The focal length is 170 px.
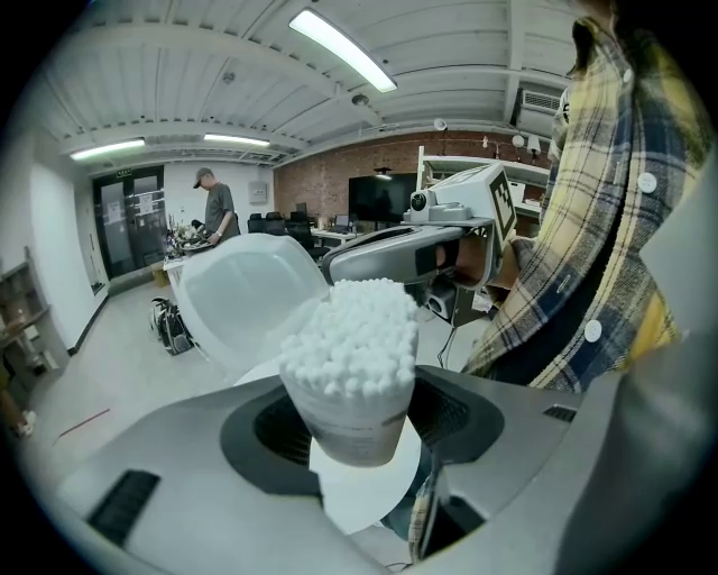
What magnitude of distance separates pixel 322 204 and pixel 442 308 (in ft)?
13.244

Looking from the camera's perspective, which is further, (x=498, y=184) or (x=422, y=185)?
(x=422, y=185)

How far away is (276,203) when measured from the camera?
459.4cm

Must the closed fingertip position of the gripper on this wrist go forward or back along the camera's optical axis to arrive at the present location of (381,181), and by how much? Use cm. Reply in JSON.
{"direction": "forward", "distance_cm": 218.7}

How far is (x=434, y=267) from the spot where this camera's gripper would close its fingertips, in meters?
0.086

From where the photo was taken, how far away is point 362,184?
8.153 feet

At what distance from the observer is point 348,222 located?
9.830ft

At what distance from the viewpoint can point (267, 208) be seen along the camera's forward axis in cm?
459.7

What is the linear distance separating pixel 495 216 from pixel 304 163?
4844 millimetres

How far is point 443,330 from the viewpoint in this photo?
175.0 centimetres

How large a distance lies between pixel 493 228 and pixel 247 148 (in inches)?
191.57

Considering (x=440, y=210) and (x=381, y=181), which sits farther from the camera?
(x=381, y=181)

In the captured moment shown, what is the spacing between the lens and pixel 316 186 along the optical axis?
3.557m

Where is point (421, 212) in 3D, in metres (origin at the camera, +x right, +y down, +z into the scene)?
(0.062, -0.075, 0.160)

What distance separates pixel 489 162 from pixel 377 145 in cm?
205.2

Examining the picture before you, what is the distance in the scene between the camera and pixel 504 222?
123mm

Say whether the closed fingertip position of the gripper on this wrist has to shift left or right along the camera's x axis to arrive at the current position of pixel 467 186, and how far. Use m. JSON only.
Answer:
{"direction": "right", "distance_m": 0.085}

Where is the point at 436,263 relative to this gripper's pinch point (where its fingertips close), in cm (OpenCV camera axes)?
(5.2, -7.2, 1.7)

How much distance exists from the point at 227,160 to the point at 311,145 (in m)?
2.177

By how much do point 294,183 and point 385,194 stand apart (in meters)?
2.999

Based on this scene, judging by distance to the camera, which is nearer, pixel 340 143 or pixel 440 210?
pixel 440 210

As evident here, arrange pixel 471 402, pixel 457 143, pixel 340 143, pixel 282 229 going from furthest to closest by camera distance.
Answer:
pixel 282 229 → pixel 340 143 → pixel 457 143 → pixel 471 402

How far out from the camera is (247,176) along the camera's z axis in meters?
3.822

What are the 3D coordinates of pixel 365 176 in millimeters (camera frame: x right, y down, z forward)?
(64, -1742, 2417)

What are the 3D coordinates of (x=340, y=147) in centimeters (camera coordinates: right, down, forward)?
(-43.1, -290.2, 294.4)

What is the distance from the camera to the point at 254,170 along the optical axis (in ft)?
12.777

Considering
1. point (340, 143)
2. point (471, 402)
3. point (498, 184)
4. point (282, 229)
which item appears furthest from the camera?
point (282, 229)
